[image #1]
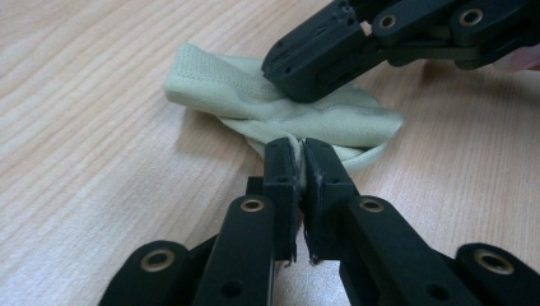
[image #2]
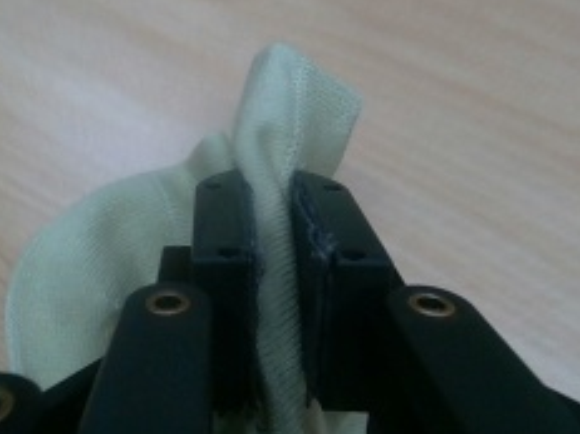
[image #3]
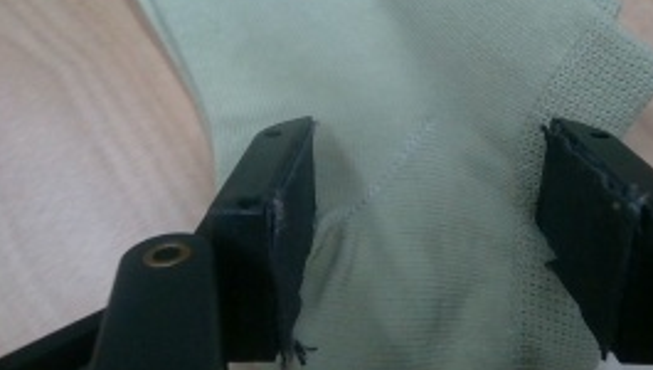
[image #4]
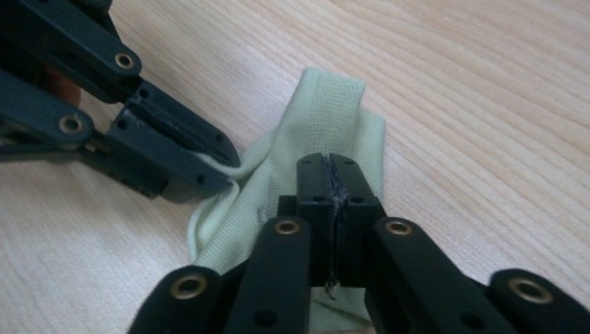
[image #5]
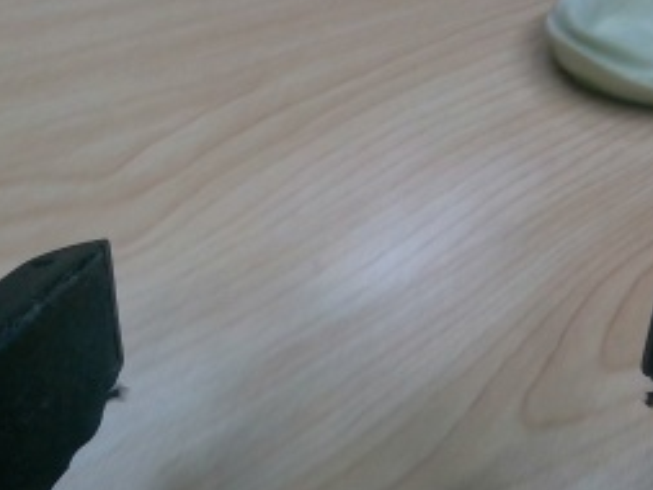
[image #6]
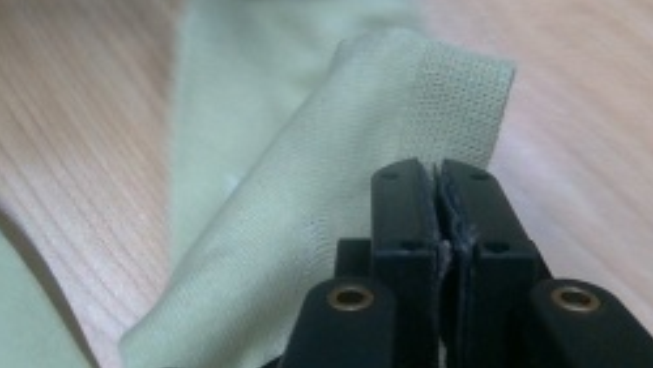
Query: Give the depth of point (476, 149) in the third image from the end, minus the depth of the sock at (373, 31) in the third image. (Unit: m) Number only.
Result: 0.024
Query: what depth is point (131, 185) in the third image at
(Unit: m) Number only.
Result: 0.117
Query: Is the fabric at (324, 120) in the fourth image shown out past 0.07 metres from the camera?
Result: Yes.
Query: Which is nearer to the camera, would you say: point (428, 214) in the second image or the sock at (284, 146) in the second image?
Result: sock at (284, 146) in the second image
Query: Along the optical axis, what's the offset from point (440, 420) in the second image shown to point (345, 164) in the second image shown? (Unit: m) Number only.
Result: 0.110
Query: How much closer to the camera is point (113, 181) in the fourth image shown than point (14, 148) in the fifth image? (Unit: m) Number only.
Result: 0.042
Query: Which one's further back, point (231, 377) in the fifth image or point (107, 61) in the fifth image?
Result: point (107, 61) in the fifth image
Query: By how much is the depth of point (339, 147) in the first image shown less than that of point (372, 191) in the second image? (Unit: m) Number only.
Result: 0.061
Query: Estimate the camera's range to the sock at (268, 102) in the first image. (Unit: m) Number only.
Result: 0.104
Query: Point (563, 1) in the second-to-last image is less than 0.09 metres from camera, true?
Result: No.
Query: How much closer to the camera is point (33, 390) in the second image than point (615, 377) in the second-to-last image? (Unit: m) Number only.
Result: 0.075
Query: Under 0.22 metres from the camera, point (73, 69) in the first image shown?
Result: Yes.
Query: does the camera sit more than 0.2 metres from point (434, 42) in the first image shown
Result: No.
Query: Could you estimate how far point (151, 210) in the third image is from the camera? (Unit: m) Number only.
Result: 0.116
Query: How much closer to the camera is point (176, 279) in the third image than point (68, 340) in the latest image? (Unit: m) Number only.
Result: 0.080
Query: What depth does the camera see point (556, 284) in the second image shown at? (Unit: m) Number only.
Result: 0.160
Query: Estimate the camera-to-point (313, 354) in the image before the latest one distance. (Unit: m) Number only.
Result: 0.131
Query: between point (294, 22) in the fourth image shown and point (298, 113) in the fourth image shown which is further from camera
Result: point (294, 22) in the fourth image shown
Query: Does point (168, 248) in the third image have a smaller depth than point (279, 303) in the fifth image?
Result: Yes.
